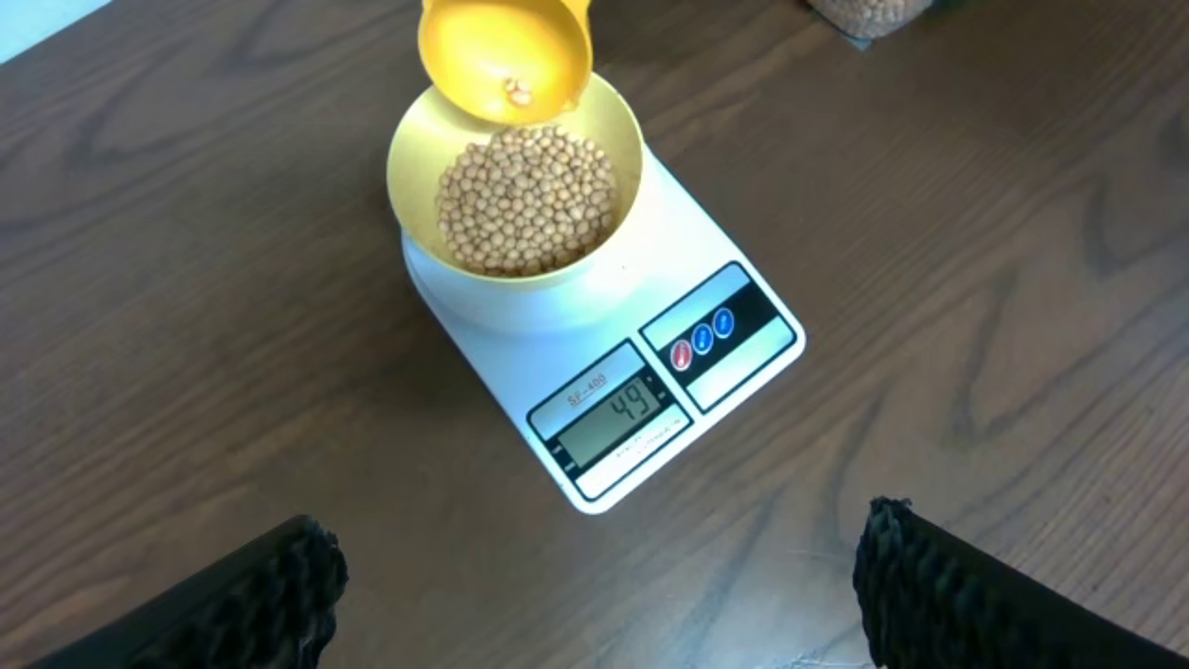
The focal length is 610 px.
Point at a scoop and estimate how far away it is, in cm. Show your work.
Location: (506, 58)
Opposite edges: (422, 63), (591, 63)
Span in the image = 591 − 422 = 169 px
Real span ≈ 6.8 cm
Depth = focal length × real span / span in the image = 610 × 6.8 / 169 = 24.5 cm
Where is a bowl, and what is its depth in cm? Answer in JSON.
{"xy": [404, 171], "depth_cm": 28.5}
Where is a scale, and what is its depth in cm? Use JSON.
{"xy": [654, 285], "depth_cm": 32.3}
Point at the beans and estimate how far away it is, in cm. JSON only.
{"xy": [524, 194], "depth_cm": 30.7}
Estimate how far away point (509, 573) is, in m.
0.303
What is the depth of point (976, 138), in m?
0.374
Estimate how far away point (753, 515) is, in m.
0.310
